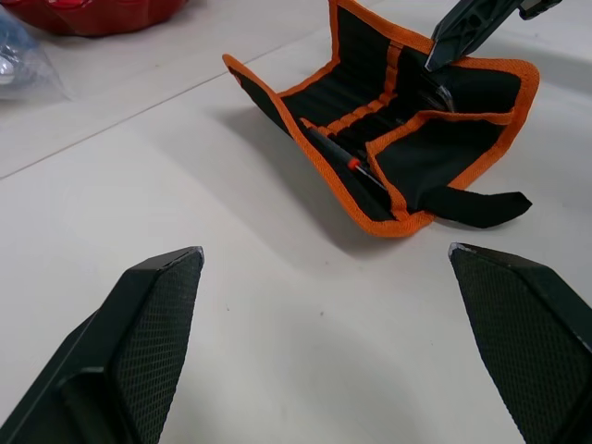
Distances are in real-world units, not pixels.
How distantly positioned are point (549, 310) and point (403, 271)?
0.117 m

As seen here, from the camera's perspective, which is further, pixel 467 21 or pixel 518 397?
pixel 467 21

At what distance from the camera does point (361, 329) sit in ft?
0.524

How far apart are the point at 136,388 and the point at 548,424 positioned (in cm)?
7.3

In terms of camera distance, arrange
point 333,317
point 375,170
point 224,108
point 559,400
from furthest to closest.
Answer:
1. point 224,108
2. point 375,170
3. point 333,317
4. point 559,400

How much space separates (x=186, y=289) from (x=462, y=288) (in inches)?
2.85

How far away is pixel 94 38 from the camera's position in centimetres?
40.0

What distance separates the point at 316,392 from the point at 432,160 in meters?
0.159

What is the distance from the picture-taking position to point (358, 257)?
18.8cm

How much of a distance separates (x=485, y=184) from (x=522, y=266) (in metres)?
0.164

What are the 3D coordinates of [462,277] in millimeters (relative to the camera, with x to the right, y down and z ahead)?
(45, 15, 97)

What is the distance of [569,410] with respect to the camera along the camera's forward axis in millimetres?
60

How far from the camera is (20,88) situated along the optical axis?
0.978 ft

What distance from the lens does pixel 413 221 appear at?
20.0 cm

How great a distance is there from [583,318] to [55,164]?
0.949 ft

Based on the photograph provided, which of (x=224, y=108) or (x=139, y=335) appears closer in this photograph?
(x=139, y=335)

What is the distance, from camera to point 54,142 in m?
0.266

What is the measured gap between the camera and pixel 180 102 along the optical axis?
300 millimetres

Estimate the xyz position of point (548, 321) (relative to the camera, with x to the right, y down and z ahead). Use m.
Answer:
(0.045, 0.018, 0.064)

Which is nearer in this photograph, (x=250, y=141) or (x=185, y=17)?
(x=250, y=141)

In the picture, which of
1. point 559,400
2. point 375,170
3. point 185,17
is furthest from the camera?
point 185,17

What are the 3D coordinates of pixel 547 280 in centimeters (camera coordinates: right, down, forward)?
(4.9, 1.2, 7.1)

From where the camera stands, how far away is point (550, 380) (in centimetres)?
6.4
